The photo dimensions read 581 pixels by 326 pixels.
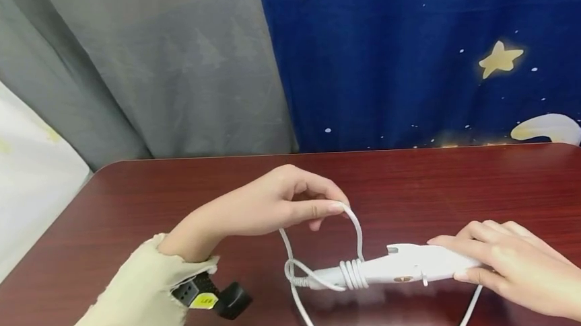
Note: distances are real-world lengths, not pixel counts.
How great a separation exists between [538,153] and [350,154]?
393mm

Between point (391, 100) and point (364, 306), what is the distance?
14.98 inches

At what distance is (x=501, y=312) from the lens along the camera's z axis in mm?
360

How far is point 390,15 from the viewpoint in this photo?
0.45m

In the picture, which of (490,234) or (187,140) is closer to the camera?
(490,234)

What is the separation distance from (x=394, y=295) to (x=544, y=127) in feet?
1.62

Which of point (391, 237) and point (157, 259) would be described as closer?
point (157, 259)

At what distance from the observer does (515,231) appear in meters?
0.30

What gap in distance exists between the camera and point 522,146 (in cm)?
60.7

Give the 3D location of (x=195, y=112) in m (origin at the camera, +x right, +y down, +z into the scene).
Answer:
(-0.175, -0.107, 0.637)

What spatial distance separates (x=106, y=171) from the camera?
2.281ft

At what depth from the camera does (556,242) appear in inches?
16.45

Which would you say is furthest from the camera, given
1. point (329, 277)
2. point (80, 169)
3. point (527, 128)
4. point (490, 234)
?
point (80, 169)

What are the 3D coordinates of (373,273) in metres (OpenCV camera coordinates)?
(0.090, 0.134, 0.338)

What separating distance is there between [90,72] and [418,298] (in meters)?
0.69

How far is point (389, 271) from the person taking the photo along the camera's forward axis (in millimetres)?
332

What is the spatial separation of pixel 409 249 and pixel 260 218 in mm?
183

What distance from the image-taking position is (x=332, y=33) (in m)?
0.48

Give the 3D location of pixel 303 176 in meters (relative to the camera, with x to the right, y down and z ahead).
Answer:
(0.012, 0.013, 0.282)

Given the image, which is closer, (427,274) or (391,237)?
(427,274)

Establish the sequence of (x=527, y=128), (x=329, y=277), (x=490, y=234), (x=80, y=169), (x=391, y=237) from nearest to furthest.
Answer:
(x=490, y=234), (x=329, y=277), (x=391, y=237), (x=527, y=128), (x=80, y=169)

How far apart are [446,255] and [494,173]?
0.34 metres

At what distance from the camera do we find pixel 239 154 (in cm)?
70.2
